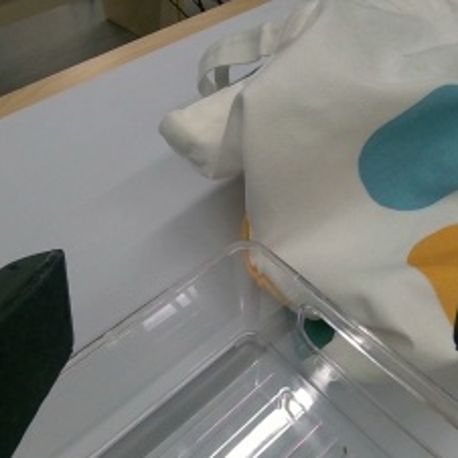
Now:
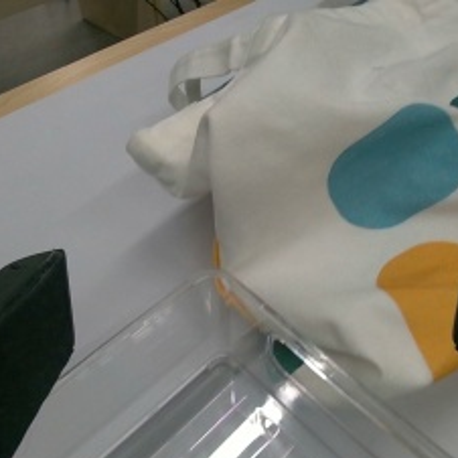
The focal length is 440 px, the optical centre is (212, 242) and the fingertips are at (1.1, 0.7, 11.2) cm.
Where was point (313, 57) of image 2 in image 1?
[346, 39]
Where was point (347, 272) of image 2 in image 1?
[378, 251]
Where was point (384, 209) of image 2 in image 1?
[414, 191]
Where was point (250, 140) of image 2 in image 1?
[283, 119]
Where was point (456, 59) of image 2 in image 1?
out of view
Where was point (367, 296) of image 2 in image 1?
[399, 273]
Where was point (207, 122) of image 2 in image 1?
[241, 101]
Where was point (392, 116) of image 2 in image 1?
[425, 97]
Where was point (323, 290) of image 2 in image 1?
[353, 268]
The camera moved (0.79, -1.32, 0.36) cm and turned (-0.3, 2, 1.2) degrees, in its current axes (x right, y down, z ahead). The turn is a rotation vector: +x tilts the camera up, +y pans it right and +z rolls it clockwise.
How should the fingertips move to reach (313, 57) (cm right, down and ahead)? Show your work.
Same point in image 1: (346, 39)
Lens distortion: small
Without the rotation = (346, 39) rotated by (0.3, -2, -1.2) degrees = (325, 36)
Parallax in y = 36 - 57 = -21 px
Pixels from centre = 36 - 242 = -206 px
Depth = (focal length * move down - pixels from centre * move ahead) / parallax = (440 * (-1.32) - (-206) * 0.36) / (-21) = (-580.8 - (-74.16)) / (-21) = -506.64 / (-21) = 24.1 cm
Right of the camera = (x - centre x) * depth / focal length = (313 - 212) * 24.1 / 440 = 5.5 cm
Down from the camera = (y - centre y) * depth / focal length = (57 - 242) * 24.1 / 440 = -10.1 cm
Offset = (right, down, depth) - fingertips = (5.5, -10.1, 24.1) - (1.1, 0.7, 11.2) = (4.4, -10.8, 12.9) cm
Would closing now pinch that exact spot? no
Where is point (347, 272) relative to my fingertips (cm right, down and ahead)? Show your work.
Same point in image 1: (378, 251)
Lens distortion: small
Without the rotation = (378, 251) rotated by (0.3, -2, -1.2) degrees = (361, 245)
Parallax in y = 245 - 272 = -27 px
Pixels from centre = 245 - 242 = 3 px
Depth = (focal length * move down - pixels from centre * move ahead) / parallax = (440 * (-1.32) - 3 * 0.36) / (-27) = (-580.8 - 1.08) / (-27) = -581.88 / (-27) = 21.6 cm
Right of the camera = (x - centre x) * depth / focal length = (347 - 212) * 21.6 / 440 = 6.6 cm
Down from the camera = (y - centre y) * depth / focal length = (272 - 242) * 21.6 / 440 = 1.5 cm
Offset = (right, down, depth) - fingertips = (6.6, 1.5, 21.6) - (1.1, 0.7, 11.2) = (5.5, 0.8, 10.4) cm
Would closing now pinch that exact spot? no
